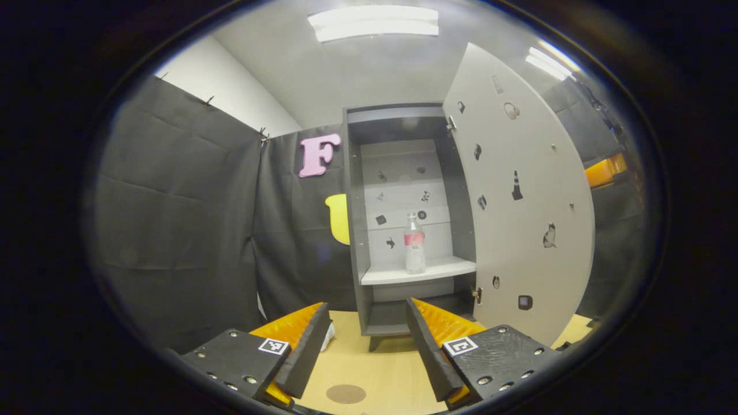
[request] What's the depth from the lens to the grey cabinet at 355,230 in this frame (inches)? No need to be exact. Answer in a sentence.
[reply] The z-distance from the camera to the grey cabinet at 355,230 is 21 in.
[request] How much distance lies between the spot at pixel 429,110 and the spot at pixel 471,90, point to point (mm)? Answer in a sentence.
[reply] A string stretched from the spot at pixel 429,110 to the spot at pixel 471,90 would measure 256 mm.
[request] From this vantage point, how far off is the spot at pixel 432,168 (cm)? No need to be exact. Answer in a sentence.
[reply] From the lens, the spot at pixel 432,168 is about 81 cm away.
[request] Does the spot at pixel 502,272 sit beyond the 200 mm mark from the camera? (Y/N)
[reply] Y
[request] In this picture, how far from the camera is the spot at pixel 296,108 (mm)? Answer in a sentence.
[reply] Along the camera's viewing axis, the spot at pixel 296,108 is 2205 mm out.
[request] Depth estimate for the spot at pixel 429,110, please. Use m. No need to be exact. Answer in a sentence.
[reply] The z-distance from the camera to the spot at pixel 429,110 is 0.57 m.
